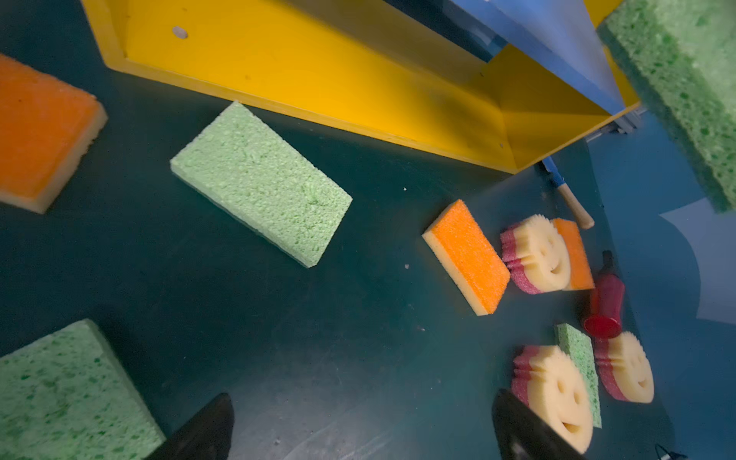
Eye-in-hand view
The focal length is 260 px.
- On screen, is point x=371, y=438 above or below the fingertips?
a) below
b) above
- a
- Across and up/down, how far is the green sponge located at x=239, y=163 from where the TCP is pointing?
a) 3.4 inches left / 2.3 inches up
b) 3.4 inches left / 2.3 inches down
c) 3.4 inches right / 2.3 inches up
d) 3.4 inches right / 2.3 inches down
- a
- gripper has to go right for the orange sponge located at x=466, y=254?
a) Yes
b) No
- a
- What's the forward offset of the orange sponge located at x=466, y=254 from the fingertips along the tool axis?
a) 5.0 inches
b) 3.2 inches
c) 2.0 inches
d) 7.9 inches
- d
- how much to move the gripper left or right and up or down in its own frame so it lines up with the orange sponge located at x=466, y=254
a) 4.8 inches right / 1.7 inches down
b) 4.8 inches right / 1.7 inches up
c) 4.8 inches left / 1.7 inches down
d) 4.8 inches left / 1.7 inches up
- a
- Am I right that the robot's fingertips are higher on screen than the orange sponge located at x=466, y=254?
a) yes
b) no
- b
